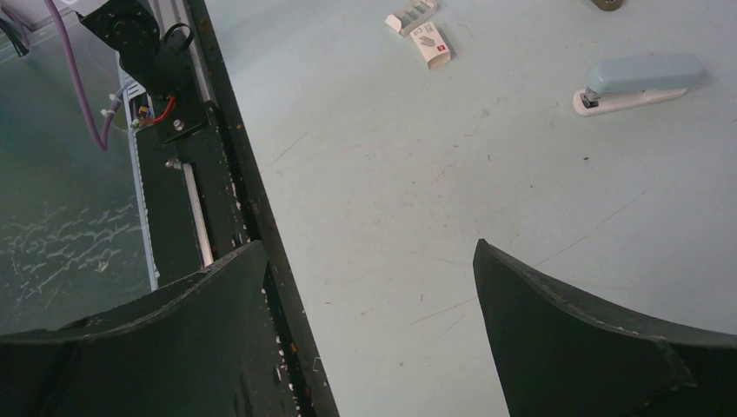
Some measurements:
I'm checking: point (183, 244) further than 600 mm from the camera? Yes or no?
no

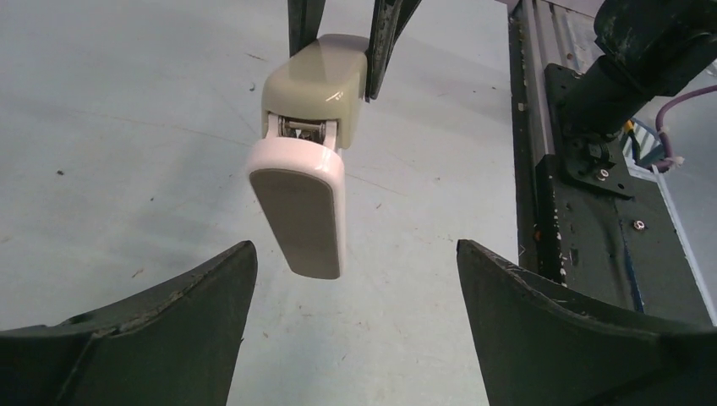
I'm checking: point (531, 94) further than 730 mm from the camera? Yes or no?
no

